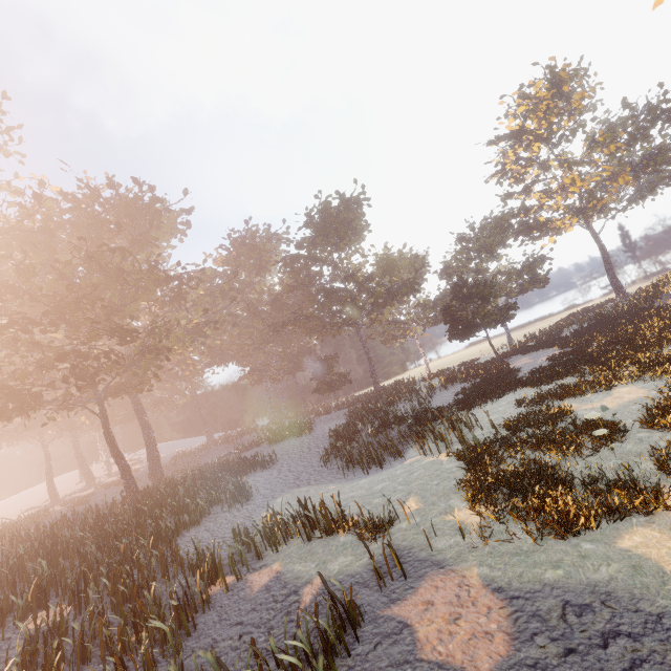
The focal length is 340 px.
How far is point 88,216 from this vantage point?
33875mm

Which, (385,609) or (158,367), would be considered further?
(158,367)

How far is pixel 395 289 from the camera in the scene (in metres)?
41.6

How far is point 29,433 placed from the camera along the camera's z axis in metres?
48.6

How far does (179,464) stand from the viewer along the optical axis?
160 ft

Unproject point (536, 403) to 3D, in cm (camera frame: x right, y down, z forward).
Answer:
(900, 303, 1503)

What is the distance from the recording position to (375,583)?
802 centimetres

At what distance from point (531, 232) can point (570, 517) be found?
4787cm

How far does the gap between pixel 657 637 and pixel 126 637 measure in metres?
11.5

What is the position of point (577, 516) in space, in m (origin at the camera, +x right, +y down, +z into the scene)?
(5.23, 3.92, 7.27)

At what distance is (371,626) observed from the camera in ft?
22.3

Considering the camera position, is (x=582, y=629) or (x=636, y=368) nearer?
(x=582, y=629)

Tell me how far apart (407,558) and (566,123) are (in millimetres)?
56093

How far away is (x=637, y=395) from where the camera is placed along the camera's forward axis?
504 inches

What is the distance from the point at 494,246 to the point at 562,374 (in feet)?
106

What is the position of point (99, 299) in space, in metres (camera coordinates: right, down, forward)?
(-16.86, -2.58, 23.92)

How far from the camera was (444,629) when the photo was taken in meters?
6.07

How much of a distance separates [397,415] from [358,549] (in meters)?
15.9

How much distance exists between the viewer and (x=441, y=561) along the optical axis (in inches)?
310

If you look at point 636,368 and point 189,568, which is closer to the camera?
point 189,568

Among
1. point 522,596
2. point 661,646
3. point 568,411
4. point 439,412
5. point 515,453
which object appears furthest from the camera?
point 439,412

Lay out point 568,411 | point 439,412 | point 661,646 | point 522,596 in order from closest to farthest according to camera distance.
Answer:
point 661,646 < point 522,596 < point 568,411 < point 439,412

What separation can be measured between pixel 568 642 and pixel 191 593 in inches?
375
